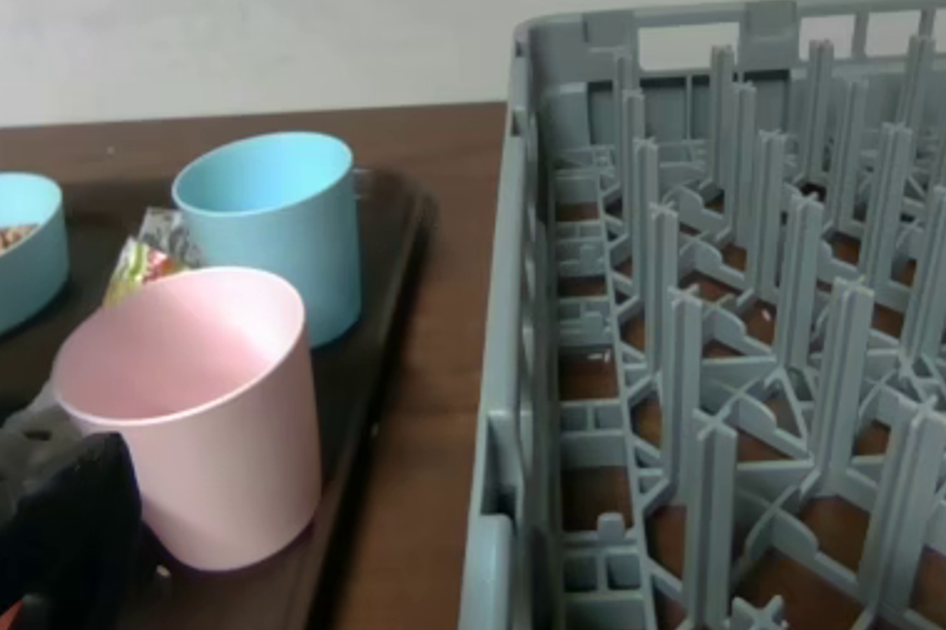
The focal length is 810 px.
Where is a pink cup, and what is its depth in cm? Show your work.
Location: (180, 374)
Edge pixels: (138, 292), (306, 524)
Apparent size = sqrt((306 - 138)**2 + (524 - 292)**2) = 286 px
Physical size ~ 9.9 cm
Depth = focal length * physical size / apparent size = 810 * 9.9 / 286 = 28.0 cm
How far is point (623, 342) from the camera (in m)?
0.360
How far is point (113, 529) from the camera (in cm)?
8.8
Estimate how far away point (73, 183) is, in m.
0.545
